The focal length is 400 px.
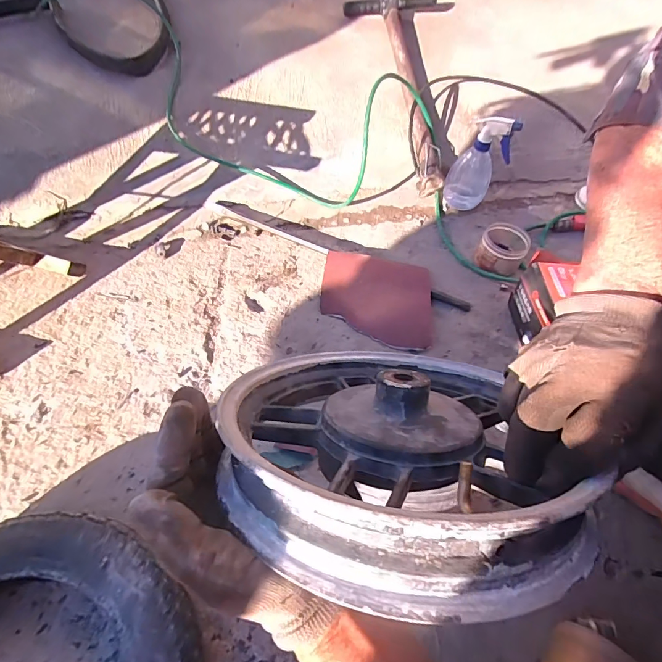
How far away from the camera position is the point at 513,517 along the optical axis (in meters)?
0.18

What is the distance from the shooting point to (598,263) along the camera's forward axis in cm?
28.5

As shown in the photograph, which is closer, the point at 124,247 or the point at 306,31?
the point at 124,247

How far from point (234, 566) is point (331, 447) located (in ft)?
0.31

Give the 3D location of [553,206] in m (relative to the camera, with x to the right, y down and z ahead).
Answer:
(0.486, -0.271, 0.865)

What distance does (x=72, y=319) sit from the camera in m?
0.66

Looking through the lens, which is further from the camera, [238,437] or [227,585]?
[238,437]

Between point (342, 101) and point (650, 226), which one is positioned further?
point (342, 101)

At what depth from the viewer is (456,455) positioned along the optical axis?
0.25 m

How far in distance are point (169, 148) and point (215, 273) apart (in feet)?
1.04

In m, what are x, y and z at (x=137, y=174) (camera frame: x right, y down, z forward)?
(-0.402, -0.325, 0.824)

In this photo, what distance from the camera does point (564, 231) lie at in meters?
0.80

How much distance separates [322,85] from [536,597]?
1.04m

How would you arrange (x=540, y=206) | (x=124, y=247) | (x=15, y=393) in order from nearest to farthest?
(x=15, y=393)
(x=124, y=247)
(x=540, y=206)

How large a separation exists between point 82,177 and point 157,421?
56.2 centimetres

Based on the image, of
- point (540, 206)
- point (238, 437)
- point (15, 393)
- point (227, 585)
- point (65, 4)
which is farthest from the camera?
point (65, 4)

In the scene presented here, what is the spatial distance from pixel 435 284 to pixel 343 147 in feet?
1.35

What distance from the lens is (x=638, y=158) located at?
289 mm

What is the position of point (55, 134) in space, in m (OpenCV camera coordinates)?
(-0.581, -0.414, 0.837)

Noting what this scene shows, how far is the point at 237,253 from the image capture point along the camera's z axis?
2.506 ft

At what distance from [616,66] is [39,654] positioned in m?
1.54

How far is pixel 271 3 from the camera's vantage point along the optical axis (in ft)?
3.54

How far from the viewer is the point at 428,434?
264 mm
